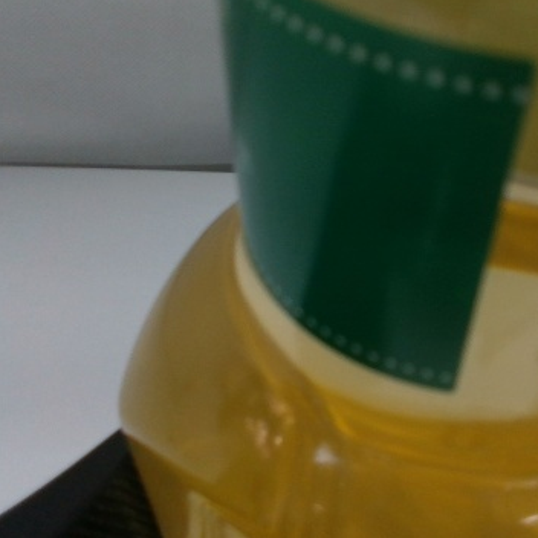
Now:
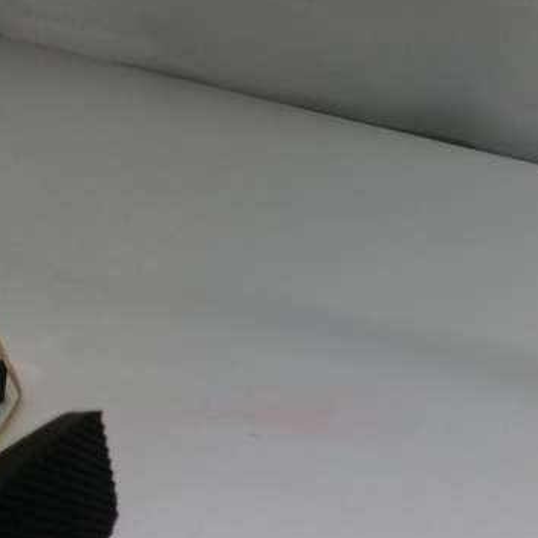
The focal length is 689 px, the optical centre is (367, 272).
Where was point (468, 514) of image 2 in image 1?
out of view
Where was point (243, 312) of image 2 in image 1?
out of view
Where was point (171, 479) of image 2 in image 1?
out of view
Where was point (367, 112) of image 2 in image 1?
[127, 143]
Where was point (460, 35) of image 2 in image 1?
out of view
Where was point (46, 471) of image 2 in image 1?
on the gripper
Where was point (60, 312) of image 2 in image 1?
out of view
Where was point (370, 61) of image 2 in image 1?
[97, 41]
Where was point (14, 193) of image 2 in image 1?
out of view
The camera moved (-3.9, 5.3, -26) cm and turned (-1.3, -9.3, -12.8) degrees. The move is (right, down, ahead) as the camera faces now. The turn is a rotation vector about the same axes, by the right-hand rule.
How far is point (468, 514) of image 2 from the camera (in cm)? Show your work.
Match in image 1: out of view, so can't triangulate
Depth ≈ 35.8 cm
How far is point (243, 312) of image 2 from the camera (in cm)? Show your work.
Match in image 1: out of view, so can't triangulate
Depth ≈ 42.0 cm
